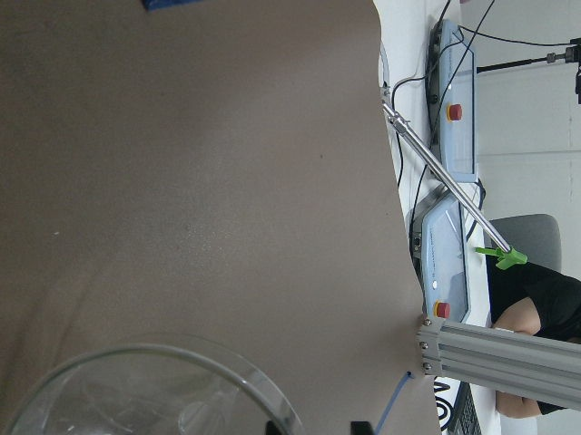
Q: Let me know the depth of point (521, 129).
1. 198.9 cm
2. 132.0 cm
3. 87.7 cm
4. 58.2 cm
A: 1
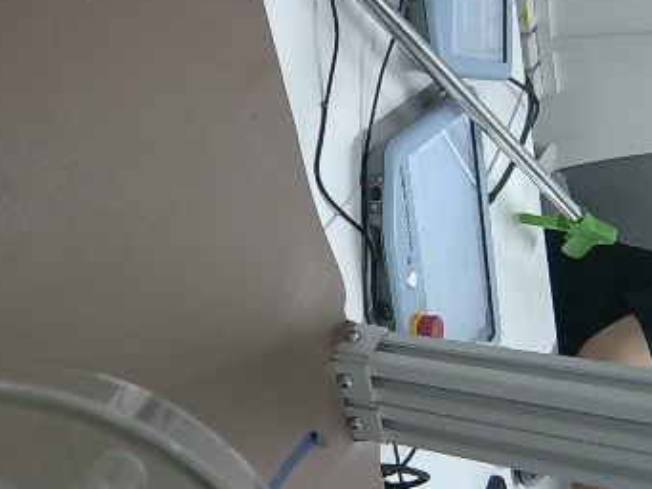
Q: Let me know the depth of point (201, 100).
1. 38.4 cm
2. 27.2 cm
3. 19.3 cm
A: 1
